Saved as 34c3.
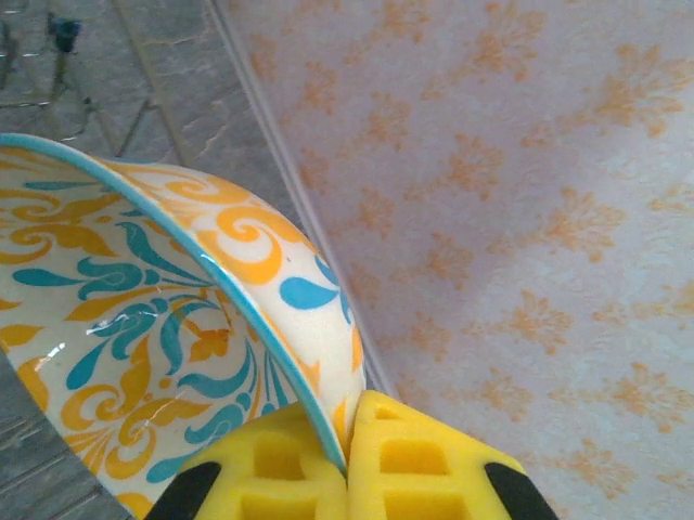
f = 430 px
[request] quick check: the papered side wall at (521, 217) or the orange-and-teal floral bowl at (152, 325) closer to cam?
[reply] the orange-and-teal floral bowl
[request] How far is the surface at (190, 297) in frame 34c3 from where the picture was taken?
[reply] about 5.8 inches
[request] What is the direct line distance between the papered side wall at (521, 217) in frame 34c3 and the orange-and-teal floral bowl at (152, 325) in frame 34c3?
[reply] about 11.2 inches
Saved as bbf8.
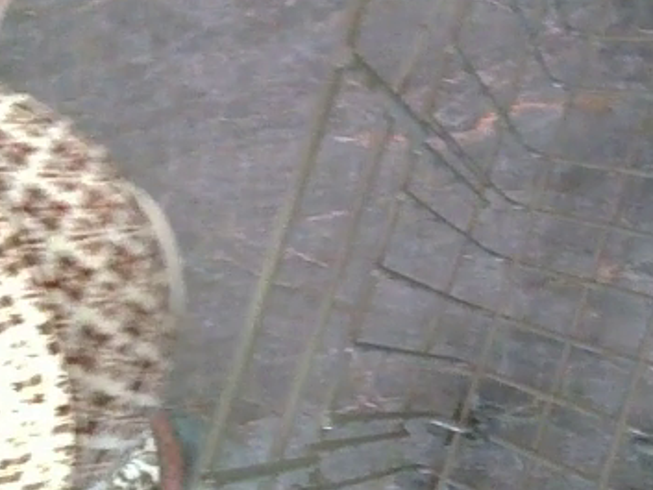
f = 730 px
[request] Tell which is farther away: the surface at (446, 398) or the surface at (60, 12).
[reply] the surface at (60, 12)
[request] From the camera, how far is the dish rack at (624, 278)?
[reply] about 14.6 inches
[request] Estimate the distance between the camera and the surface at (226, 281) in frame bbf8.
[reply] about 19.3 inches
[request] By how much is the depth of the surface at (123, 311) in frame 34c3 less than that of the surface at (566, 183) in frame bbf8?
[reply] 10.0 inches
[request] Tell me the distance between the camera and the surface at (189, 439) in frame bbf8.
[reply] about 18.8 inches
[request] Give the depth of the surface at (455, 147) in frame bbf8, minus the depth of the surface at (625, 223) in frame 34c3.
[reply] 5.7 inches
